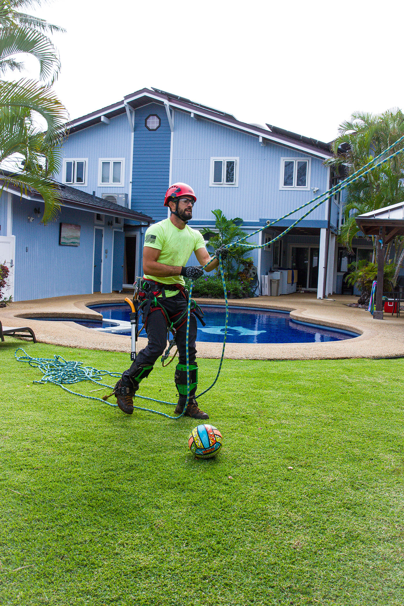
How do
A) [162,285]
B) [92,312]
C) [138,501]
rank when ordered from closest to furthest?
[138,501], [162,285], [92,312]

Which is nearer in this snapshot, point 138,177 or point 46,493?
point 46,493

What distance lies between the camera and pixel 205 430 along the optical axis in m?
3.27

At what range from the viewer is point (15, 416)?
3.94 metres

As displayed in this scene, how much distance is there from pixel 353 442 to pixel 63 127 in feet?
25.9

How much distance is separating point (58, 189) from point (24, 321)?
3.07 metres

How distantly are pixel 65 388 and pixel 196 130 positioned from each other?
17.1 metres

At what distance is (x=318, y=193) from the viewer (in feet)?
62.0

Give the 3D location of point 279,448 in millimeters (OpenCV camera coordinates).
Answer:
(563, 1056, 3461)

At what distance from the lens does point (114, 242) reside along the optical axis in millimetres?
19938

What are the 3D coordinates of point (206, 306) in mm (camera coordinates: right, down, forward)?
(155, 105, 16578)

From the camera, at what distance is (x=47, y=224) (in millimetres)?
14477

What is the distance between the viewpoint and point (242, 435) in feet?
12.2

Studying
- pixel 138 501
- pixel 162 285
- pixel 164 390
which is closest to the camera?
pixel 138 501

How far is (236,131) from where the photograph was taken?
19.5 meters

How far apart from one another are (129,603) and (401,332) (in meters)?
9.34

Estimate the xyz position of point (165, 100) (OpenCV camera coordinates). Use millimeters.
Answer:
(-1472, -8214, 19422)

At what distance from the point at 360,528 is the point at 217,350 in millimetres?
4870

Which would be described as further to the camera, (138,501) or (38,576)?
(138,501)

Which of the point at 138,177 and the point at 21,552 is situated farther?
the point at 138,177

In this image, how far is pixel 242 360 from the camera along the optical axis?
22.1 feet

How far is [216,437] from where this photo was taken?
3250 millimetres

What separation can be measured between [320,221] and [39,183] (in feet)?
40.1
